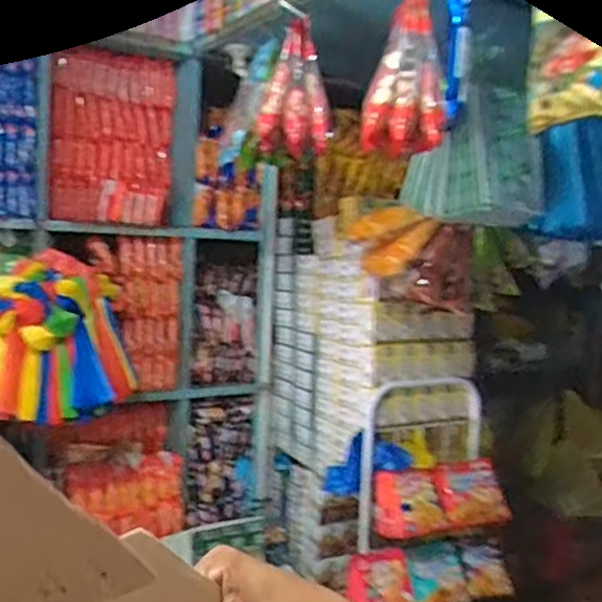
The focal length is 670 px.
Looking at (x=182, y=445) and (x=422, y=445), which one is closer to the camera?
(x=422, y=445)

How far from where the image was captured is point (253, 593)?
1.315 feet

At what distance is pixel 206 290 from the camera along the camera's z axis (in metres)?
1.716

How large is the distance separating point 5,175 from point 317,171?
2.532 ft

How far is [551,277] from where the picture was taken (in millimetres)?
1551

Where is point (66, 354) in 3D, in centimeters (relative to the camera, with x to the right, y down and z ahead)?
(-45.6, 10.4, 128.6)

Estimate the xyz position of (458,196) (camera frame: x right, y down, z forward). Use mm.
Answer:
(242, -162, 1043)

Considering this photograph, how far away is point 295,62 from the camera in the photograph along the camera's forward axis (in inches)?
42.86

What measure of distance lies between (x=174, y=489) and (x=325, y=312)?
0.551m

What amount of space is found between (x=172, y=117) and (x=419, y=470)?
993mm

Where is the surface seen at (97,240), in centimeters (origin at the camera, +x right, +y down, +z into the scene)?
(-45.8, -13.7, 149.5)

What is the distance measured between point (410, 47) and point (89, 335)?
84.6 centimetres

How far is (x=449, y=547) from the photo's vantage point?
1412mm

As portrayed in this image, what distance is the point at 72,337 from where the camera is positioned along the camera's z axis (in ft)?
4.216

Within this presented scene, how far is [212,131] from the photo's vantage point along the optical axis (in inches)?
61.78

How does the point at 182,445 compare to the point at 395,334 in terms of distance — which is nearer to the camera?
the point at 395,334

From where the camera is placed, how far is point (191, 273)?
61.85 inches

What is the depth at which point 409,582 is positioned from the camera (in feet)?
4.414

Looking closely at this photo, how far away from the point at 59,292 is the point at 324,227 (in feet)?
1.915

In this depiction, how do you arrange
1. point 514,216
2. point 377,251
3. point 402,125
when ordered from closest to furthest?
point 402,125, point 514,216, point 377,251

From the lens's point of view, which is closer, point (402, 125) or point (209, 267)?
point (402, 125)

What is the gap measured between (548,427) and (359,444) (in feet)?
3.868

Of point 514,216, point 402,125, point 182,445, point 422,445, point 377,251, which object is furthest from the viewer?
point 182,445
